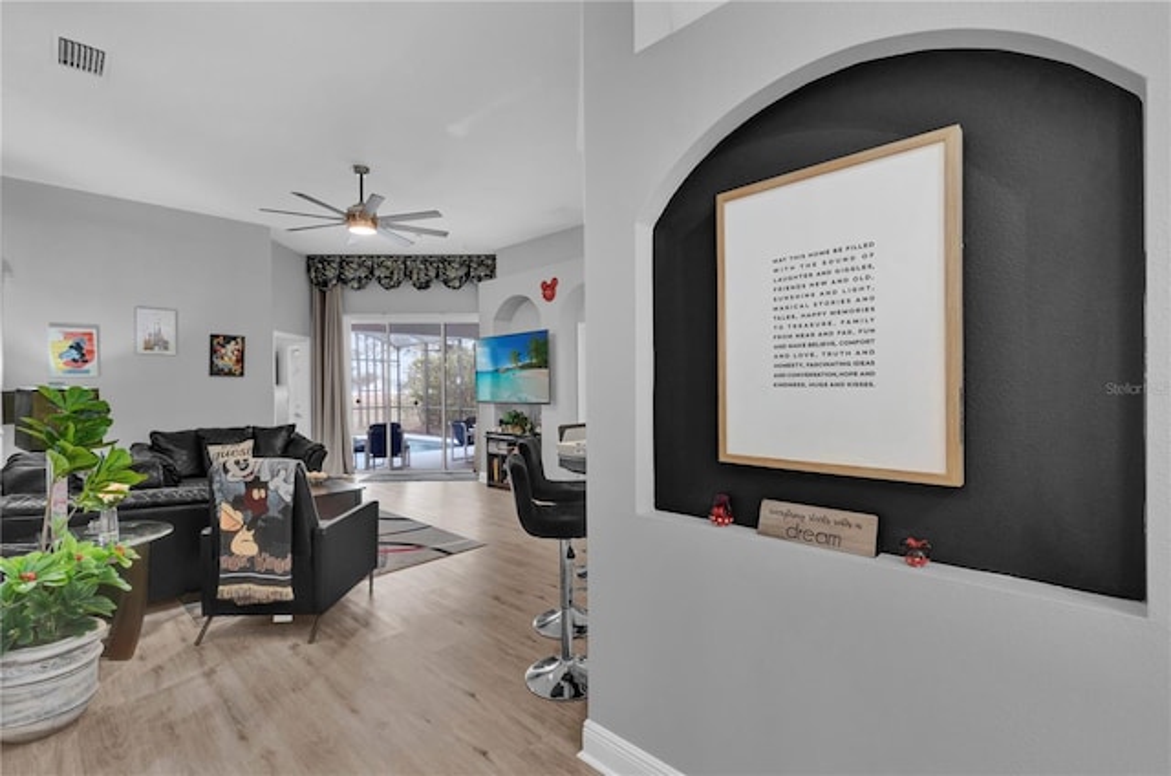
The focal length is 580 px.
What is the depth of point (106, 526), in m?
2.617
